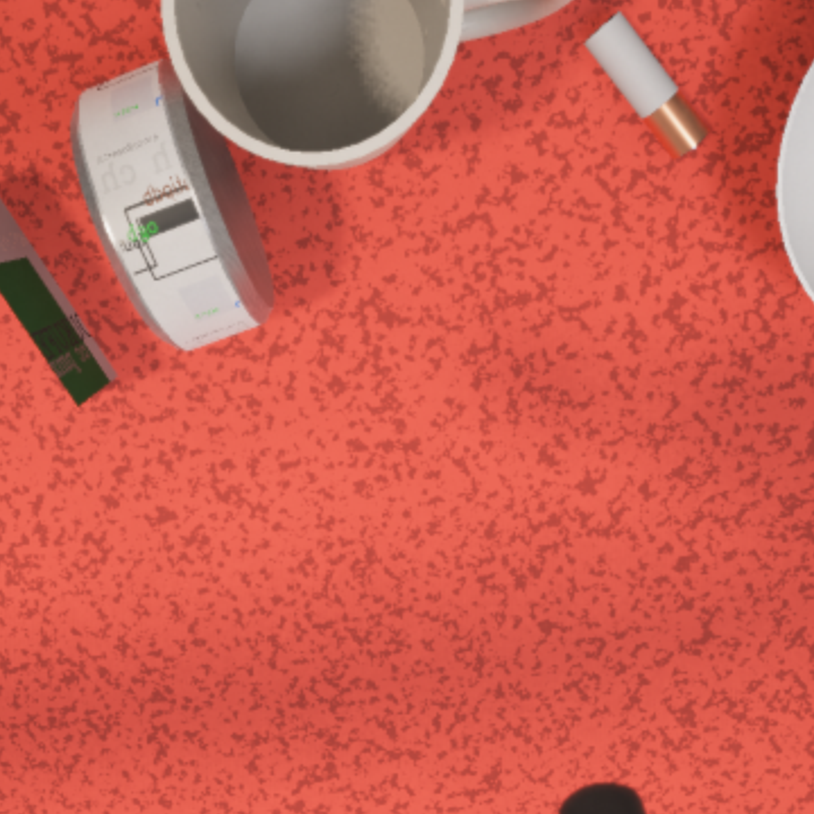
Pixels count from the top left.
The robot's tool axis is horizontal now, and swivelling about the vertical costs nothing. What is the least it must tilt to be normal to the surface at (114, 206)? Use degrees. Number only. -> 83
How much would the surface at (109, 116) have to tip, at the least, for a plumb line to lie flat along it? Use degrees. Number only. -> 46
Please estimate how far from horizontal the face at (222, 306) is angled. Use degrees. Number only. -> 48
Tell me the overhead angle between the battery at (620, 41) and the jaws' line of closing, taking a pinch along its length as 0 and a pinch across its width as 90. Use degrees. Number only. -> 47
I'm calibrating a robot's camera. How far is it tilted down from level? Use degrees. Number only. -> 77
